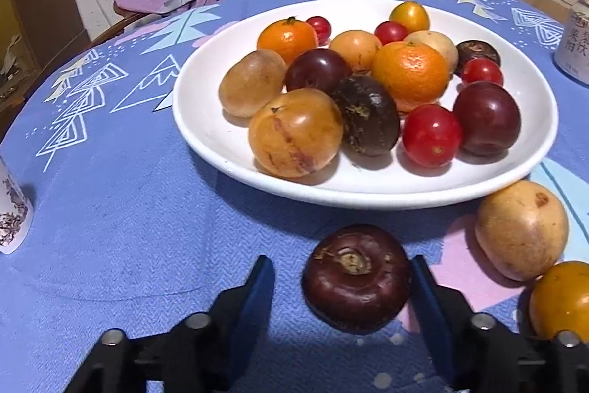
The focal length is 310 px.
- With the gripper opened to 6.4 centimeters, will the dark purple fruit near (356, 273) fit between the fingers? Return a boolean.
- True
- Which one is less deep in the scene, the dark purple fruit near (356, 273) or the tangerine near (411, 70)?
- The dark purple fruit.
- which of the can near (579, 52) and the white plate near (353, 181) does the camera see from farther away
- The can.
